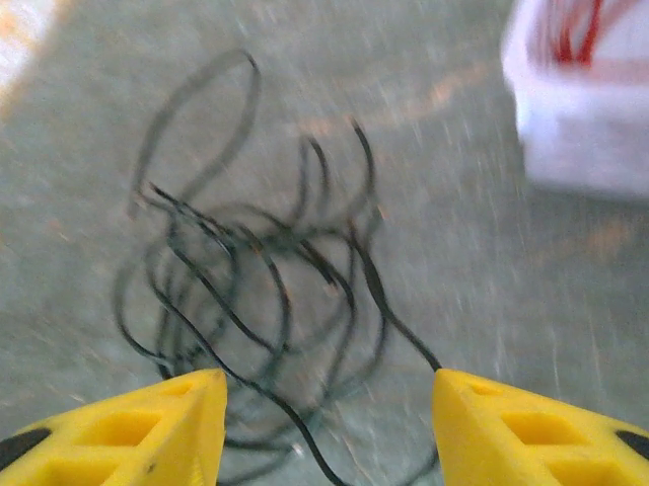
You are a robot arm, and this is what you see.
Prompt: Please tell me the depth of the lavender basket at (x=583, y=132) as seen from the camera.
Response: 5.2in

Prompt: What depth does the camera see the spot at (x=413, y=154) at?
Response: 8.5in

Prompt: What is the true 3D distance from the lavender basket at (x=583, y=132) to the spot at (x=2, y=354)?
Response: 15.2in

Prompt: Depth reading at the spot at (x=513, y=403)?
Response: 2.9in

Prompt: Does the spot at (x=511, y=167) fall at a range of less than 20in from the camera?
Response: yes

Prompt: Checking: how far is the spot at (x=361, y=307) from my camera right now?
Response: 7.8in

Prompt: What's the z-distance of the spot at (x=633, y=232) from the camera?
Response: 6.4in

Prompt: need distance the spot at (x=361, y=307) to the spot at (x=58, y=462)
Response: 6.0in

